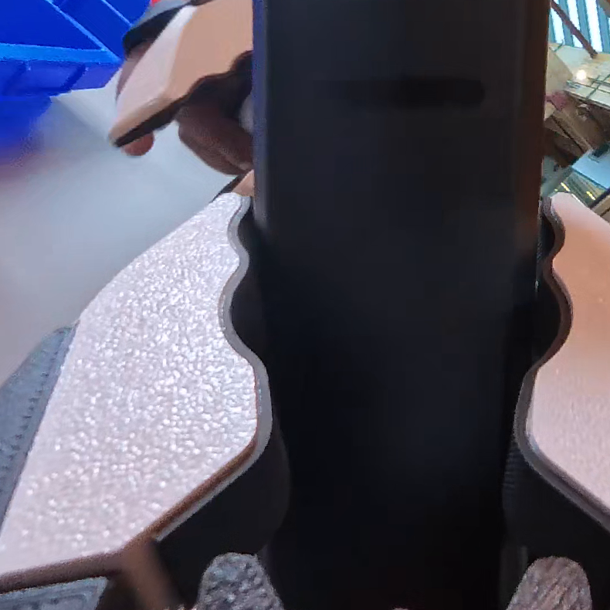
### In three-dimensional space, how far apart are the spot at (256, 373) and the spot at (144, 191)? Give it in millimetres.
419 mm

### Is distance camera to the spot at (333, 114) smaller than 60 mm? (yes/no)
no

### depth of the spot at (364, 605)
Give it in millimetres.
129 mm

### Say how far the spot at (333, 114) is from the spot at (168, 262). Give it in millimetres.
37 mm

